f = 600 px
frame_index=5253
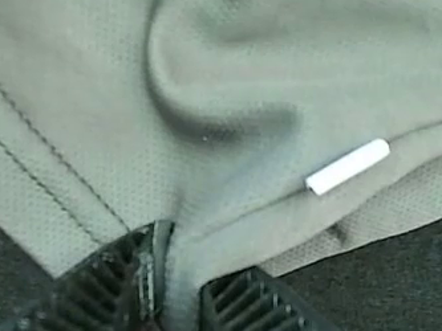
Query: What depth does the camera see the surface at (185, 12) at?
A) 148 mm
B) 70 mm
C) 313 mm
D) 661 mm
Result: A) 148 mm
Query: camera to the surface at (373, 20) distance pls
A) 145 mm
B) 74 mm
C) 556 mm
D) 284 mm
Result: A) 145 mm
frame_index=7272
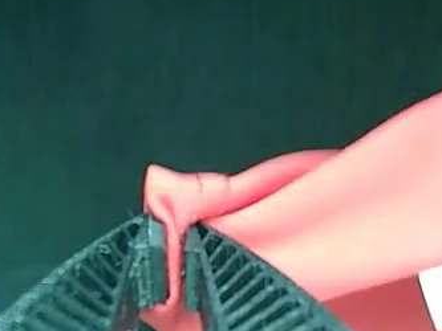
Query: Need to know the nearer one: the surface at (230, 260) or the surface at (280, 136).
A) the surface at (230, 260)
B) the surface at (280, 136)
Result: A) the surface at (230, 260)
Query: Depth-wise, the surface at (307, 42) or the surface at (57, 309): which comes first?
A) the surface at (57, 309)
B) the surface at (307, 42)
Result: A) the surface at (57, 309)
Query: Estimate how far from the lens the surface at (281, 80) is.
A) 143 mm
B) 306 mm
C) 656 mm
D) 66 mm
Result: B) 306 mm
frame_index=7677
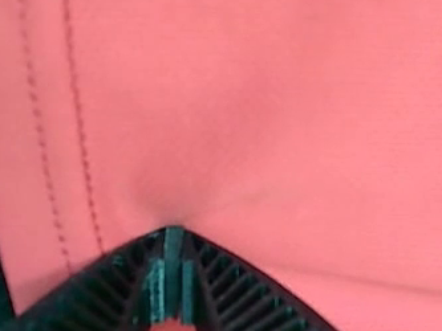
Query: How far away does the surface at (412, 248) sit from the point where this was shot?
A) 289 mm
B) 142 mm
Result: B) 142 mm
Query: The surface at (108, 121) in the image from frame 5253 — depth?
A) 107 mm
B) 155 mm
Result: B) 155 mm
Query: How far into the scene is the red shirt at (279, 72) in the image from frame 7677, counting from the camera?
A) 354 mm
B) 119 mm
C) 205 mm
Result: B) 119 mm
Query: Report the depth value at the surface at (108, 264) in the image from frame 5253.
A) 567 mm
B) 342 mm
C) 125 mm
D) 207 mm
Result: C) 125 mm
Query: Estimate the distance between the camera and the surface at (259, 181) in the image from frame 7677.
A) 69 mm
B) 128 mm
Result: B) 128 mm
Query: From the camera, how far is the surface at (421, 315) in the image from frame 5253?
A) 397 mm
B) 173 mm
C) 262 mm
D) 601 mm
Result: B) 173 mm
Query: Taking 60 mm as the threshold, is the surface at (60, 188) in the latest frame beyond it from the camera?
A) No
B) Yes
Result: B) Yes
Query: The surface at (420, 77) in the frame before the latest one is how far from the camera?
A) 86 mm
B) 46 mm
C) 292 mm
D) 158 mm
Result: C) 292 mm
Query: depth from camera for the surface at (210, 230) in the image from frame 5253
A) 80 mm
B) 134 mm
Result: B) 134 mm
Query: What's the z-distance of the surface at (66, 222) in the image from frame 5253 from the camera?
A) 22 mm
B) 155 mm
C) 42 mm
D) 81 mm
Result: B) 155 mm
